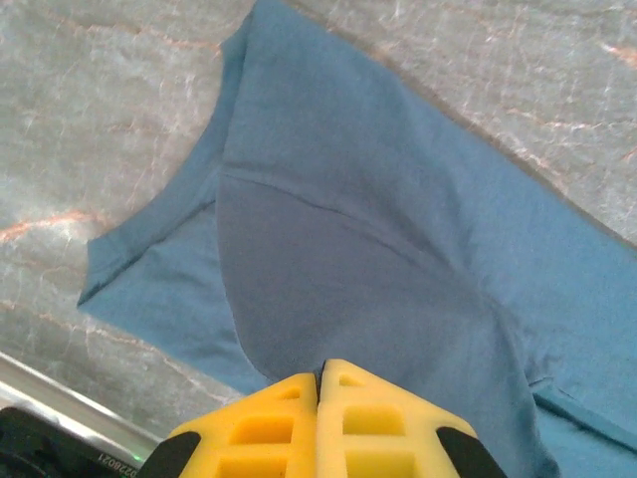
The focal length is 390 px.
Question: Find the distance between pixel column 395, row 60 and pixel column 505, row 72.
1. 13.5 centimetres
2. 7.0 centimetres
Answer: 2

Question: What's the camera depth reading for pixel column 505, row 72?
1. 65.9 centimetres
2. 40.2 centimetres
3. 24.5 centimetres
4. 108.0 centimetres
Answer: 3

Question: What's the camera's distance to pixel column 583, row 162?
1. 25.6 centimetres
2. 42.2 centimetres
Answer: 1

Question: Give me the range from the camera to pixel column 341, row 135.
1. 9.2 centimetres
2. 24.9 centimetres
3. 15.1 centimetres
4. 5.6 centimetres
Answer: 2

Question: Is it pixel column 213, row 409 or pixel column 72, row 77 that's farther from the camera?
1. pixel column 72, row 77
2. pixel column 213, row 409
Answer: 2

Question: What's the distance between pixel column 213, row 409 and pixel column 583, row 162?
1. 45.0 centimetres
2. 30.4 centimetres
Answer: 2

Question: Estimate depth: pixel column 395, row 60.
1. 7.7 centimetres
2. 24.2 centimetres
3. 16.5 centimetres
4. 11.3 centimetres
Answer: 2

